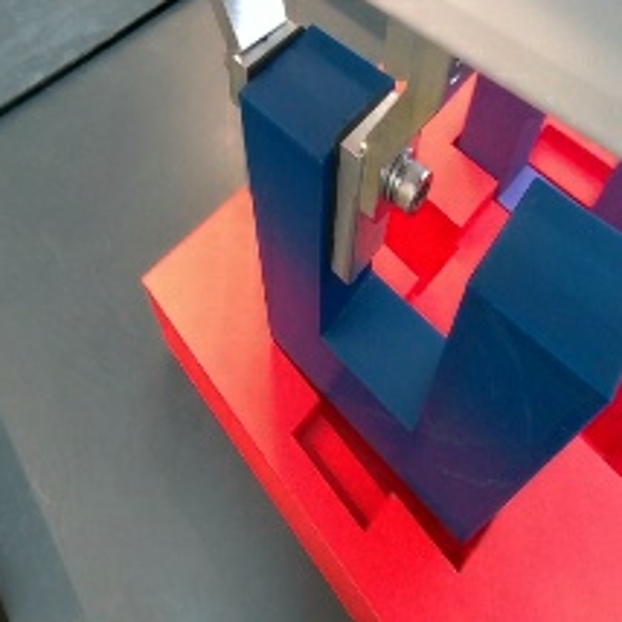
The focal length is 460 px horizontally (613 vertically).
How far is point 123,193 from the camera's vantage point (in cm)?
31.1

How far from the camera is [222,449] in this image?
0.240 metres

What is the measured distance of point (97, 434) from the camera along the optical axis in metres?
0.242

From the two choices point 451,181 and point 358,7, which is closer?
point 451,181

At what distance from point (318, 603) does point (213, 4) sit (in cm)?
19.1

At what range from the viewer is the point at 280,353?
0.668 feet

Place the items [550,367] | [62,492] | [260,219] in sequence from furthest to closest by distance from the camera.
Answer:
[62,492] > [260,219] > [550,367]

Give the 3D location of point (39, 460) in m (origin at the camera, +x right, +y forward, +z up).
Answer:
(-0.146, 0.235, -0.060)

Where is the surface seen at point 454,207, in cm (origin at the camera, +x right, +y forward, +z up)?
(7.5, 23.9, 4.0)

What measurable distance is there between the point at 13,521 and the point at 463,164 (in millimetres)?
276

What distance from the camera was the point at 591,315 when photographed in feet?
0.312

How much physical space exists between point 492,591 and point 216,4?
0.172 metres

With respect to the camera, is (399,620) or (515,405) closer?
(515,405)

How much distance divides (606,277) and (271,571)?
17.5cm

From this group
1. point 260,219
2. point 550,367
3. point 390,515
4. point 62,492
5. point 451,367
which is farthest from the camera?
point 62,492

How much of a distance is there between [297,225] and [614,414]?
0.174m

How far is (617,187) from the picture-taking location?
20.3 centimetres

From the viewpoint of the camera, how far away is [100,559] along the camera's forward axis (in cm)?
21.7

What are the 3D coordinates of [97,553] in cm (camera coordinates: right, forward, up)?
(-10.5, 21.8, -9.0)

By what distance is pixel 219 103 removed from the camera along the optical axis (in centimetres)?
34.8

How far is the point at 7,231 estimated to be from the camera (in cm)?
29.6
